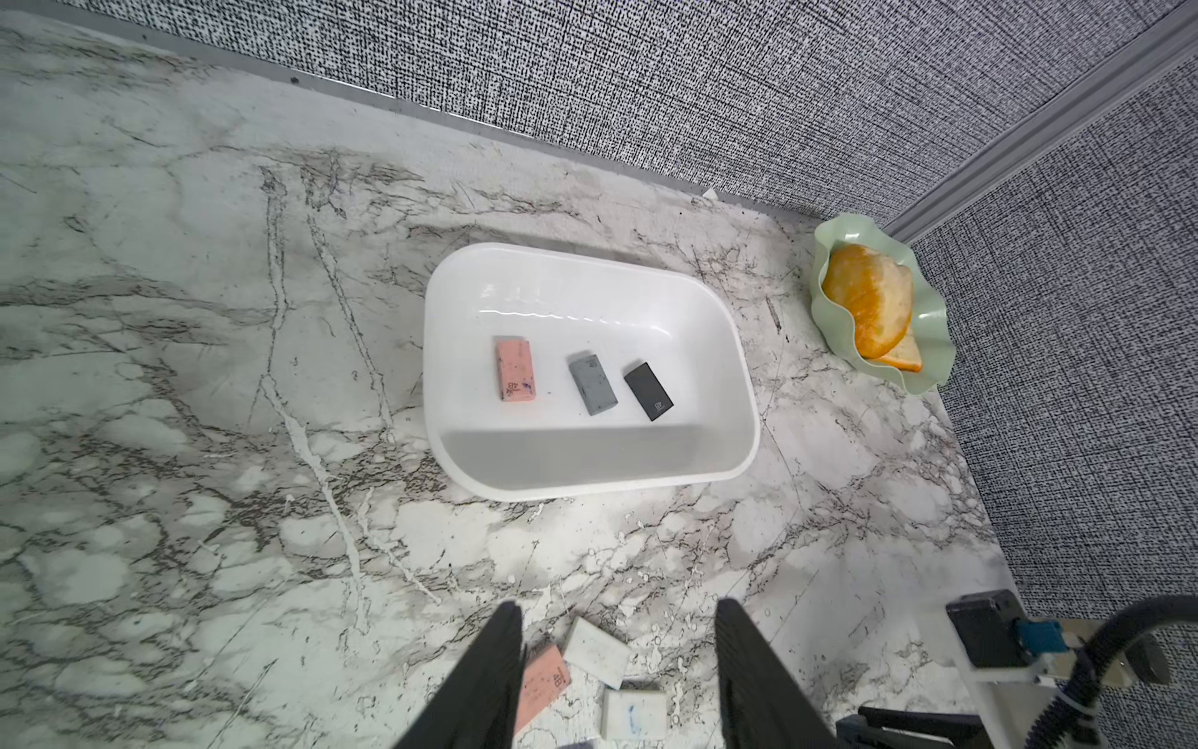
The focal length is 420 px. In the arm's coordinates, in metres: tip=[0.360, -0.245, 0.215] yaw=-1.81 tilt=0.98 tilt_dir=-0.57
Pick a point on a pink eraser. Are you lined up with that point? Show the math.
Pink eraser: at (518, 386)
Where the gripper would land if lowered vertically: (470, 600)
Error right in the image ~ 0.014 m
Error up in the image ~ 0.132 m
Image right, in the arm's axes = (cos(yaw), sin(yaw)) = (cos(-1.81), sin(-1.81)) = (-0.237, -0.972)
Image up, in the arm's axes = (-sin(yaw), cos(yaw)) = (0.972, -0.237)
Move = error right * image right + error up * image up = 0.014 * (-0.237, -0.972) + 0.132 * (0.972, -0.237) = (0.125, -0.045) m
Target = tip + move = (0.360, -0.245) + (0.125, -0.045) = (0.485, -0.290) m
Length of the move = sqrt(0.125**2 + (-0.045)**2) = 0.133 m
Lined up (within 0.02 m)? 0.133 >= 0.02, so no
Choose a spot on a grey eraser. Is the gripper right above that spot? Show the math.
Grey eraser: at (593, 383)
Where the gripper would land if lowered vertically: (470, 600)
Error right in the image ~ 0.072 m
Error up in the image ~ 0.146 m
Image right, in the arm's axes = (cos(yaw), sin(yaw)) = (cos(-1.81), sin(-1.81)) = (-0.237, -0.972)
Image up, in the arm's axes = (-sin(yaw), cos(yaw)) = (0.972, -0.237)
Move = error right * image right + error up * image up = 0.072 * (-0.237, -0.972) + 0.146 * (0.972, -0.237) = (0.125, -0.105) m
Target = tip + move = (0.360, -0.245) + (0.125, -0.105) = (0.485, -0.350) m
Length of the move = sqrt(0.125**2 + (-0.105)**2) = 0.163 m
Lined up (within 0.02 m)? 0.163 >= 0.02, so no
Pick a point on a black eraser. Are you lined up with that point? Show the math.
Black eraser: at (642, 381)
Where the gripper would land if lowered vertically: (470, 600)
Error right in the image ~ 0.119 m
Error up in the image ~ 0.158 m
Image right, in the arm's axes = (cos(yaw), sin(yaw)) = (cos(-1.81), sin(-1.81)) = (-0.237, -0.972)
Image up, in the arm's axes = (-sin(yaw), cos(yaw)) = (0.972, -0.237)
Move = error right * image right + error up * image up = 0.119 * (-0.237, -0.972) + 0.158 * (0.972, -0.237) = (0.125, -0.153) m
Target = tip + move = (0.360, -0.245) + (0.125, -0.153) = (0.485, -0.398) m
Length of the move = sqrt(0.125**2 + (-0.153)**2) = 0.198 m
Lined up (within 0.02 m)? 0.198 >= 0.02, so no
